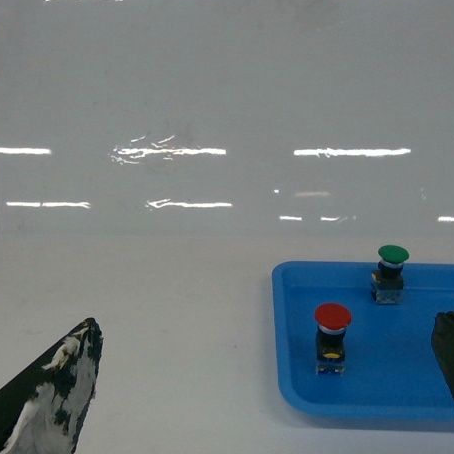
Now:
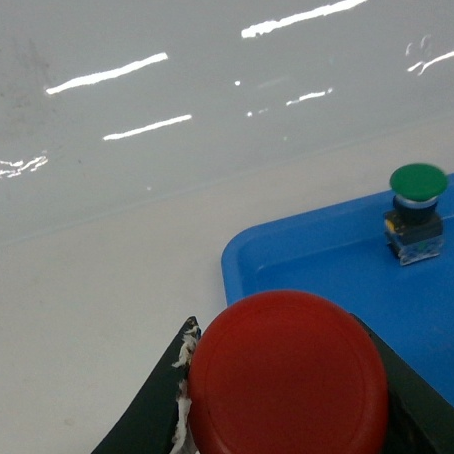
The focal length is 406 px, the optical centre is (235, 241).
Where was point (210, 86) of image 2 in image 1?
[284, 178]
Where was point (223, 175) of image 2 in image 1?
[275, 234]
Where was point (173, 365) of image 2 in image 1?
on the gripper
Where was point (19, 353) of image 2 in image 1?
[132, 295]
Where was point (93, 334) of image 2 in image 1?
[181, 296]
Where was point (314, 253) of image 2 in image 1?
[326, 286]
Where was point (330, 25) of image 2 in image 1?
[366, 164]
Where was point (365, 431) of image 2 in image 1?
on the gripper
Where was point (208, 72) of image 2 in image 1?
[285, 170]
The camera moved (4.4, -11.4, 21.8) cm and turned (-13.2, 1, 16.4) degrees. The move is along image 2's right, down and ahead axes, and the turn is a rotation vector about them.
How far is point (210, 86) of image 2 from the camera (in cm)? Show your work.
In image 1: (284, 178)
Lens distortion: small
Corrected for the turn = (284, 178) rotated by (13.2, -1, -16.4) degrees = (245, 67)
Parallax in x = 245 − 210 = 35 px
Pixels from centre = 245 − 235 = 10 px
Depth = (focal length × move right − pixels from centre × move ahead) / parallax = (406 × 4.4 − 10 × 21.8) / 35 = (1786.4 − 218) / 35 = 1568.4 / 35 = 44.8 cm
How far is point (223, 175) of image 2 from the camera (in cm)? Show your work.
In image 1: (275, 234)
Lens distortion: small
Corrected for the turn = (275, 234) rotated by (13.2, -1, -16.4) degrees = (252, 129)
Parallax in y = 129 − 175 = -46 px
Pixels from centre = 129 − 241 = -112 px
Depth = (focal length × move down − pixels from centre × move ahead) / parallax = (406 × (-11.4) − (-112) × 21.8) / (-46) = (-4628.4 − (-2441.6)) / (-46) = -2186.8 / (-46) = 47.5 cm
